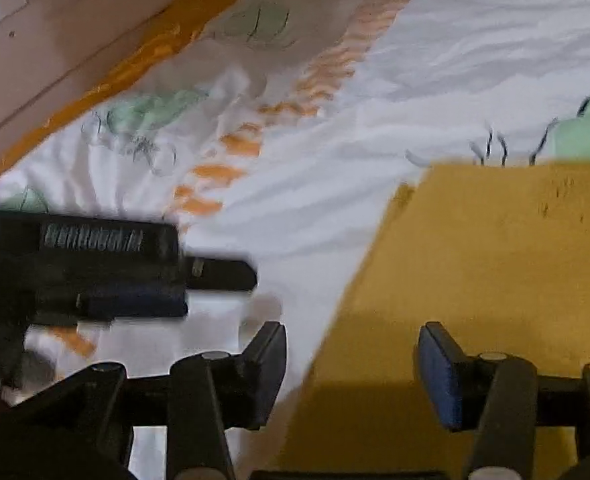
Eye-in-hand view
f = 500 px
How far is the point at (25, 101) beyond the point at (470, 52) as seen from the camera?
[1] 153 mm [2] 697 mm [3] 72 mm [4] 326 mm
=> 4
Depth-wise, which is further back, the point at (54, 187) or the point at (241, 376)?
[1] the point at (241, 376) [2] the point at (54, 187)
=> 2
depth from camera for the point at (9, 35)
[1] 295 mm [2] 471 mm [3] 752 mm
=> 3
